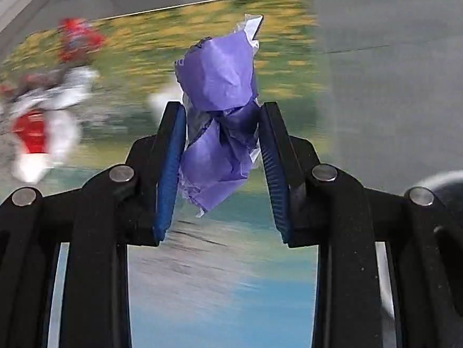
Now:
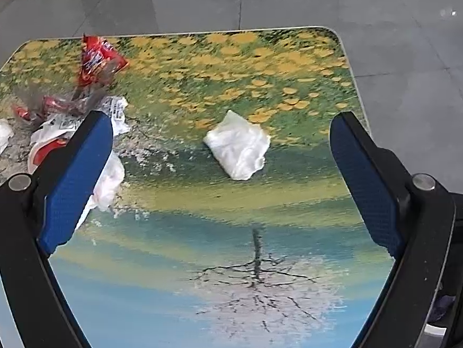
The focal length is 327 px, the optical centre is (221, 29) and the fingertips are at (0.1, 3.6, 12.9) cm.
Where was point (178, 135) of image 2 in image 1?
[134, 99]
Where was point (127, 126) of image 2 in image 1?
[90, 94]
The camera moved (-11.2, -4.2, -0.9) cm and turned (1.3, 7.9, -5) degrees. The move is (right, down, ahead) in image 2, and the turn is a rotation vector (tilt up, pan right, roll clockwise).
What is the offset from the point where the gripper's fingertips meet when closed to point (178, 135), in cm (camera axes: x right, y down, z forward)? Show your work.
In image 1: (134, 99)
Lens distortion: small
With the camera's turn undone = (134, 99) rotated by (-1.3, -7.9, 5) degrees = (76, 100)
Shift in x = 76 − 178 = -102 px
Pixels from centre = 76 − 221 = -145 px
Depth = (focal length × move right − pixels from centre × move ahead) / shift = (327 × (-11.2) − (-145) × (-0.9)) / (-102) = (-3662.4 − 130.5) / (-102) = -3792.9 / (-102) = 37.2 cm
Right of the camera ≈ -5.1 cm
Down from the camera ≈ 12.5 cm
Offset = (right, down, depth) − fingertips = (-5.1, 12.5, 37.2) − (0.1, 3.6, 12.9) = (-5.2, 8.9, 24.3) cm
Between the fingers? no
